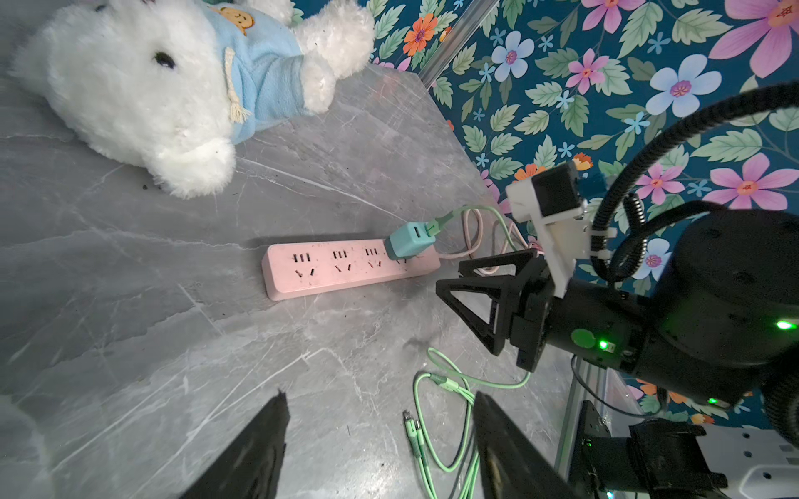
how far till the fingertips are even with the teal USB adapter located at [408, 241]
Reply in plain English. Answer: For the fingertips to be even with the teal USB adapter located at [408, 241], the arm must advance 0.216m.
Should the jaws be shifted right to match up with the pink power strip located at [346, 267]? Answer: nope
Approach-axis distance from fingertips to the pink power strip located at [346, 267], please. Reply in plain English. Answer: Along where the gripper points, the separation between its tips and the pink power strip located at [346, 267] is 0.189m.
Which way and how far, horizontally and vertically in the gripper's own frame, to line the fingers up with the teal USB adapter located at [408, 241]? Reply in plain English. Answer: The alignment correction needed for the teal USB adapter located at [408, 241] in the gripper's own frame is 0.024m to the right and 0.042m down.
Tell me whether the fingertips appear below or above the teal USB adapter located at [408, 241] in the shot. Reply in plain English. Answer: In the shot, the fingertips are below the teal USB adapter located at [408, 241].
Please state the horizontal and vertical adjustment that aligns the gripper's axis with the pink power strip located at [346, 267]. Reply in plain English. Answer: In the end effector's frame, pointing the fingers straight at the pink power strip located at [346, 267] calls for a shift of 0.041m to the left and 0.057m down.
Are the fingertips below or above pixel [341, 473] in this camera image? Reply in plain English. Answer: The fingertips appear above pixel [341, 473] in the camera image.
